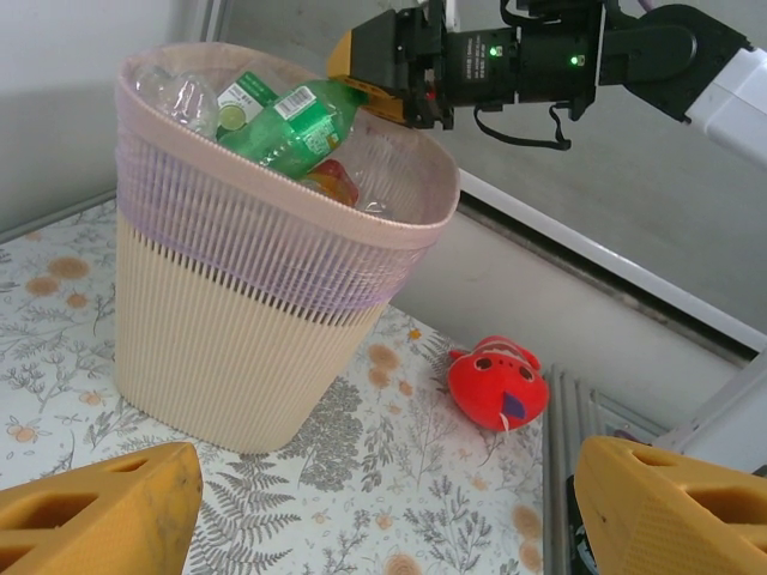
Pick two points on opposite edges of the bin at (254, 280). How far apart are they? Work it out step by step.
Actual size ≈ 21.1 cm
Edge pixels: (118, 185), (376, 321)
Size in pixels = √((376 - 118)² + (321 - 185)²) = 292 px
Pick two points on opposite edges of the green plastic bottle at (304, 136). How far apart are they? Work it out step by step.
Actual size ≈ 5.6 cm
Edge pixels: (279, 99), (321, 161)
Size in pixels = √((321 - 279)² + (161 - 99)²) = 75 px
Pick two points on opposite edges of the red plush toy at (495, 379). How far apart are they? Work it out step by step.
Actual size ≈ 12.7 cm
Edge pixels: (481, 341), (514, 428)
Size in pixels = √((514 - 481)² + (428 - 341)²) = 93 px
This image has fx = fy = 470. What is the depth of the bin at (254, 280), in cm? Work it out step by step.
Distance = focal length × actual size / size in pixels = 470 × 21.1 / 292 = 34.0 cm
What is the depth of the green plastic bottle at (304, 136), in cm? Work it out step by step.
Distance = focal length × actual size / size in pixels = 470 × 5.6 / 75 = 35.1 cm
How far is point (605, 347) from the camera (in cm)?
82.3
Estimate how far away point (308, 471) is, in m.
0.475
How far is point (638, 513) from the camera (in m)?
0.072
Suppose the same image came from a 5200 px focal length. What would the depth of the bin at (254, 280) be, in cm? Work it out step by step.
Distance = focal length × actual size / size in pixels = 5200 × 21.1 / 292 = 375.8 cm
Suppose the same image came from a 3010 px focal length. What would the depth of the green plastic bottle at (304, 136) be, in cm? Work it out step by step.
Distance = focal length × actual size / size in pixels = 3010 × 5.6 / 75 = 224.7 cm
